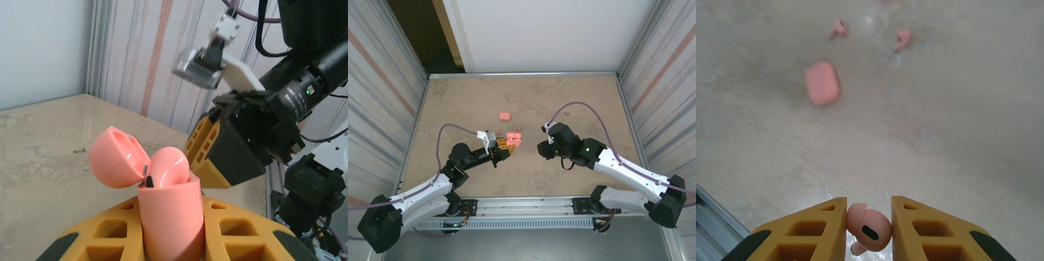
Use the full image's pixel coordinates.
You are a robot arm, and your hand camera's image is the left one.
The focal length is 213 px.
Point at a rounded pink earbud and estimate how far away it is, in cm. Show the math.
Pixel: (168, 163)
Endpoints: (148, 170), (188, 162)
Apparent span = sqrt((188 - 148)**2 + (170 - 162)**2) = 41 px
Real span ~ 1.4 cm
Distance = focal length * real span / apparent span = 213 * 1.4 / 41 = 7.3 cm
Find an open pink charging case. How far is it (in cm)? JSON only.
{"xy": [171, 212], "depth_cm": 6.1}
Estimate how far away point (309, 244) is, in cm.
38.6
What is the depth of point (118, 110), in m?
0.767
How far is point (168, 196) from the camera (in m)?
0.061
